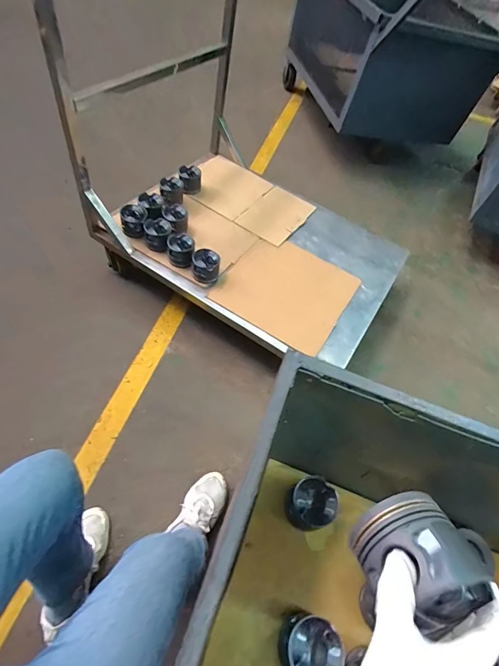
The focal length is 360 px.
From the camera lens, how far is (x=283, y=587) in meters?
0.64

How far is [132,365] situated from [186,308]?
0.989 feet

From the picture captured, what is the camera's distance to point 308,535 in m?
0.70

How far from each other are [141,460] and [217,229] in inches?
33.14

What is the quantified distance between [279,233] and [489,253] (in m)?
1.17

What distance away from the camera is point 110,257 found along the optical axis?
1.33 m

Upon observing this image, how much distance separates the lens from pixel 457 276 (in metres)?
1.65

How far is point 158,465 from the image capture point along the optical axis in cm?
100.6

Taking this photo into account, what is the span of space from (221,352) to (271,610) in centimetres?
77.2

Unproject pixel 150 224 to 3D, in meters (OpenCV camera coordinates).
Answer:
(-0.345, -0.378, 1.237)

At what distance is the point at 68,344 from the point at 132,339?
218 mm

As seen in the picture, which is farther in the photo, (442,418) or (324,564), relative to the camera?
(324,564)

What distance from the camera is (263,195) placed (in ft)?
4.94

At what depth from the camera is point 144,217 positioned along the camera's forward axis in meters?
1.25

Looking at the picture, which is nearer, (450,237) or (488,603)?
(488,603)

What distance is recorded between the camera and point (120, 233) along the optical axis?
1227mm

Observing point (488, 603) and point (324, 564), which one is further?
point (324, 564)

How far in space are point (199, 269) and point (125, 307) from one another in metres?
0.35

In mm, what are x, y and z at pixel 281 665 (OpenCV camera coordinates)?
(52, 541, 579)

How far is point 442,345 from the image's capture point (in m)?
1.39

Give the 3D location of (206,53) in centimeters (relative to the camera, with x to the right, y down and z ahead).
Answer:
(-15.8, -103.0, 131.2)

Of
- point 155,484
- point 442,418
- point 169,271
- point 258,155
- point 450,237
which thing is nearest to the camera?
point 442,418

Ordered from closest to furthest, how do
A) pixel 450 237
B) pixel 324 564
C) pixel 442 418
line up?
pixel 442 418
pixel 324 564
pixel 450 237
